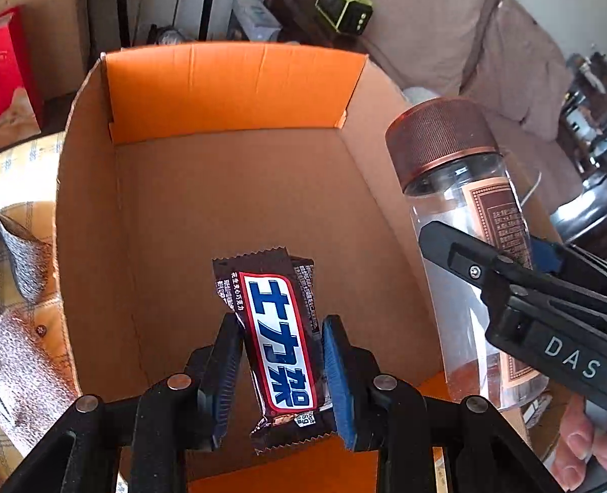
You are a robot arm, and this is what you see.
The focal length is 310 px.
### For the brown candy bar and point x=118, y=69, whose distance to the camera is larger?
point x=118, y=69

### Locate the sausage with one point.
not in the image

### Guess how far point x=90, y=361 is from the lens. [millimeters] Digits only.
102

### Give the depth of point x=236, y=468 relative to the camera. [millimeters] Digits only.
162

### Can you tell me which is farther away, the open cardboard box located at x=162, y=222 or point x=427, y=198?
open cardboard box located at x=162, y=222

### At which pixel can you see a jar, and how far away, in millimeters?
x=459, y=201, 133 mm

